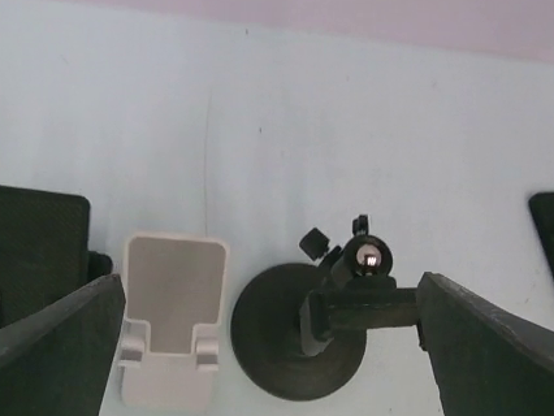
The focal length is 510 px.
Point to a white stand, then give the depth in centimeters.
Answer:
(172, 316), 33.6 centimeters

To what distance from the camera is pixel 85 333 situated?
12.0 cm

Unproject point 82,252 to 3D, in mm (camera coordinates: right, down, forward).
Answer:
(-120, 28, 313)

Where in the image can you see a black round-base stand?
(304, 339)

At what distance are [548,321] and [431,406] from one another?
147 millimetres

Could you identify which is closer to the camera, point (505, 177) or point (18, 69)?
point (18, 69)

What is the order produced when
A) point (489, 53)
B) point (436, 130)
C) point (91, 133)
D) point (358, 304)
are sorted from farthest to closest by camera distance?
1. point (489, 53)
2. point (436, 130)
3. point (91, 133)
4. point (358, 304)

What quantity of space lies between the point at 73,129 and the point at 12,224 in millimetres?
187

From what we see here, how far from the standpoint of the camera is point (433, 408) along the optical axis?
0.412m

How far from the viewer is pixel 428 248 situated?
0.478 m

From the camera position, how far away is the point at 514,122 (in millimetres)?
570

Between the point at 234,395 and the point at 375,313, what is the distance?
0.589ft

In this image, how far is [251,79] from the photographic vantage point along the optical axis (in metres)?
0.531

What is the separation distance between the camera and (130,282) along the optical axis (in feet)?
1.049

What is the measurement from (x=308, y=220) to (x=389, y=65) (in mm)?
224

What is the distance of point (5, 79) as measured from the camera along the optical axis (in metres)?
0.479

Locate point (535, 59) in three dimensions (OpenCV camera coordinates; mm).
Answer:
(314, -181, 616)

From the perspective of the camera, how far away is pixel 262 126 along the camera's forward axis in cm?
50.7

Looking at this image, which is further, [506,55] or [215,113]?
[506,55]
